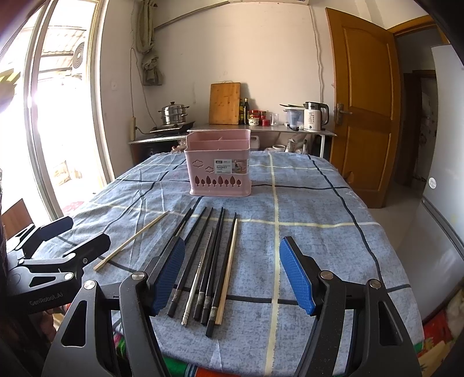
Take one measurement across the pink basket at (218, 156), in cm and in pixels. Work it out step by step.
Actual size ≈ 13.8 cm
Edge pixels: (187, 163), (248, 162)
Apparent size = √((248 − 187)² + (163 − 162)²) = 61 px
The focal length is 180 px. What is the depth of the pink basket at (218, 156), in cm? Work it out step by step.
Distance from the camera = focal length × actual size / apparent size = 180 × 13.8 / 61 = 40.7 cm
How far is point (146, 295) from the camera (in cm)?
6.3
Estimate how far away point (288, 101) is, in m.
1.515
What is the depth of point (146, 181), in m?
0.513
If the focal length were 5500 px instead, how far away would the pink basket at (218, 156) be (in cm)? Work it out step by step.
Distance from the camera = focal length × actual size / apparent size = 5500 × 13.8 / 61 = 1244.3 cm
